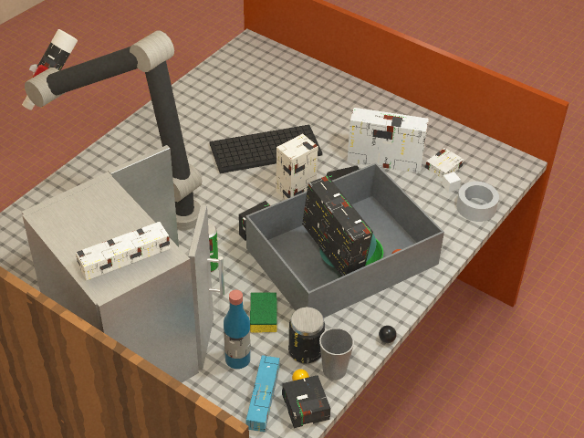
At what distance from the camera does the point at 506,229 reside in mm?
3193

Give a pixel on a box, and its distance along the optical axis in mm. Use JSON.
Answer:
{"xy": [443, 162], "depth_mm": 2889}

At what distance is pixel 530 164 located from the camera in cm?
293.1

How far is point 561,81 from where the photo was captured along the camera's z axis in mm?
4251

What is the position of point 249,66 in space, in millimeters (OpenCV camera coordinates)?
(-134, -482, 3236)

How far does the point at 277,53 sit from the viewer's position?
3286 mm

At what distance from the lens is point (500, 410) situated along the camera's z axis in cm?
309.8

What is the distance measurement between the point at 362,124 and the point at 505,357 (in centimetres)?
94.4

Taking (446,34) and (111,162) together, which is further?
(446,34)

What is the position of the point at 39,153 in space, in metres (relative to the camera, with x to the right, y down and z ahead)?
(-0.953, -0.246, 3.878)

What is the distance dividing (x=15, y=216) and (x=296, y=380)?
92.6cm

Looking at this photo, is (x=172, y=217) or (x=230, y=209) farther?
(x=230, y=209)

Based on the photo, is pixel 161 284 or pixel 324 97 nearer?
pixel 161 284

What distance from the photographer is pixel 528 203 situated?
3.073 metres

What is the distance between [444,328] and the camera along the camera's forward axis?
3318 mm

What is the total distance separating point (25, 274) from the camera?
8.539 feet

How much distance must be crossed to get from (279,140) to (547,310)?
3.619ft

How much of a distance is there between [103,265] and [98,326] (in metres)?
0.127
